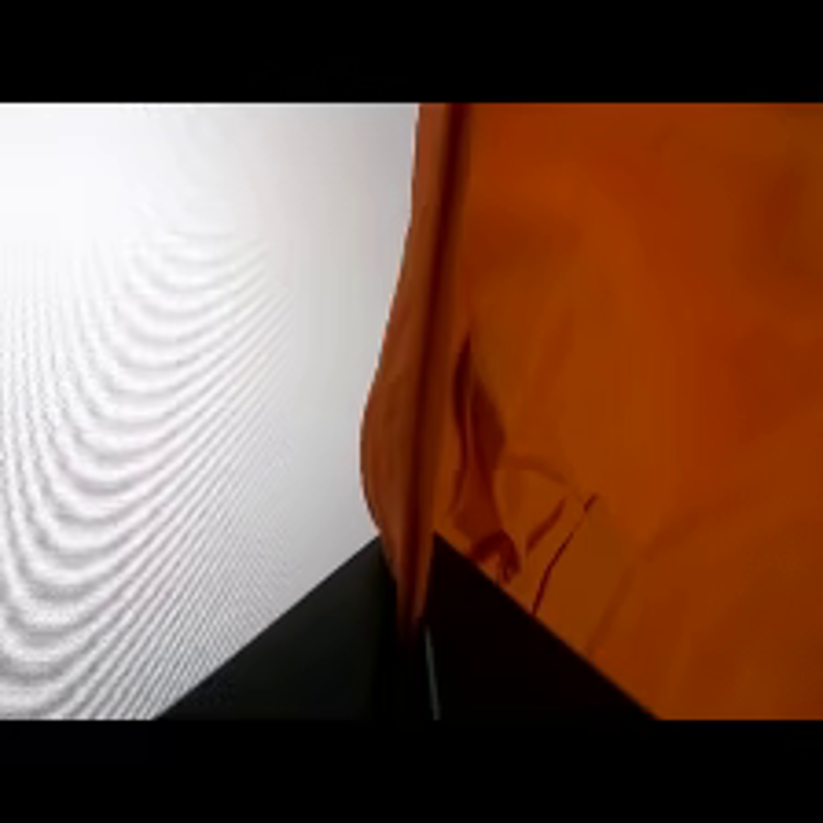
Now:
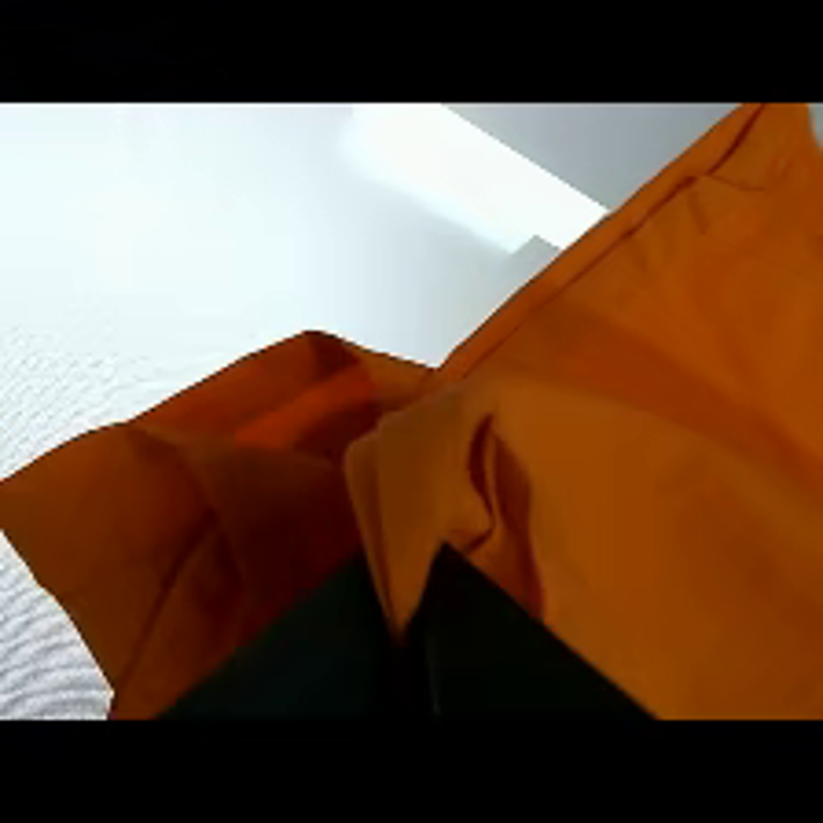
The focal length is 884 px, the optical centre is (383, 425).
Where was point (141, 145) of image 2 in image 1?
out of view
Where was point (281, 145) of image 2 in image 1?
out of view
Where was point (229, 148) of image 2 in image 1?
out of view
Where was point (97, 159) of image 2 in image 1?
out of view
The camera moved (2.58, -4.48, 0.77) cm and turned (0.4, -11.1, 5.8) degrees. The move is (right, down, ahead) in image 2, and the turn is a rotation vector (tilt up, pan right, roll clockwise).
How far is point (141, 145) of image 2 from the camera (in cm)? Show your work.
Match in image 1: out of view, so can't triangulate
Depth by eye ≈ 21.9 cm
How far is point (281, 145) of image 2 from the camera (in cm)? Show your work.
Match in image 1: out of view, so can't triangulate
Depth by eye ≈ 23.0 cm
